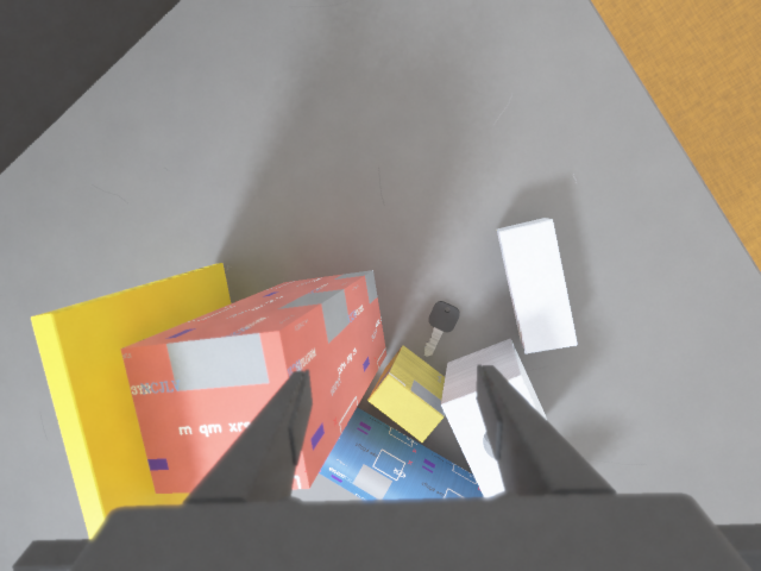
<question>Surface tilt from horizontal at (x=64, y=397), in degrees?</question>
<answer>16</answer>
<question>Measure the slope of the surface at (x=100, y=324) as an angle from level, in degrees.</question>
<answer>74</answer>
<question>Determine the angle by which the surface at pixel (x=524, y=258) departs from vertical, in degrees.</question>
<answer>90</answer>
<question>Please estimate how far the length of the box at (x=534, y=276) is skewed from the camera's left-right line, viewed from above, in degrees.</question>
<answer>76</answer>
